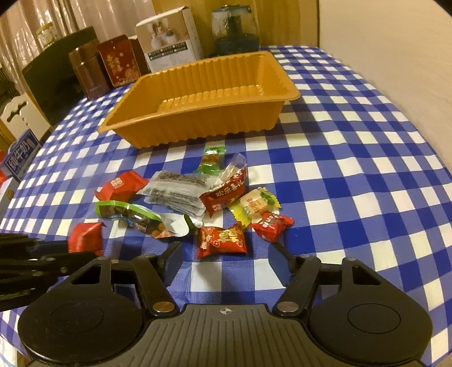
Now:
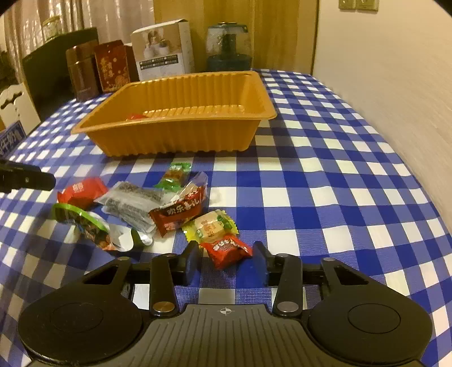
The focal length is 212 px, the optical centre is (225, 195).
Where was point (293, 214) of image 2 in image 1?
[326, 185]
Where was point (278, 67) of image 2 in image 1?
[285, 42]
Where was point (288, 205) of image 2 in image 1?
[320, 177]
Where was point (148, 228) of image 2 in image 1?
[198, 212]
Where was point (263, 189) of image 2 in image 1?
[296, 164]
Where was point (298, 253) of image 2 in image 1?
[335, 221]
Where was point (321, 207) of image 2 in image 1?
[349, 176]
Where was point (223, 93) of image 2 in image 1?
[240, 75]
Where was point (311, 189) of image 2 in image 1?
[337, 161]
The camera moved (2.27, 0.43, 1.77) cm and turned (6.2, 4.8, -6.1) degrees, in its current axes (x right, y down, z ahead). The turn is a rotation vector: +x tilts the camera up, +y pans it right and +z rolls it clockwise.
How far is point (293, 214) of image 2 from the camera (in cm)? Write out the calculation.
Same point in image 1: (326, 185)
Lens distortion: too large to triangulate
Depth: about 20.0 cm
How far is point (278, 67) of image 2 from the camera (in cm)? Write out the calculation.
Same point in image 1: (285, 42)
Lens distortion: too large to triangulate
Depth: about 58.7 cm
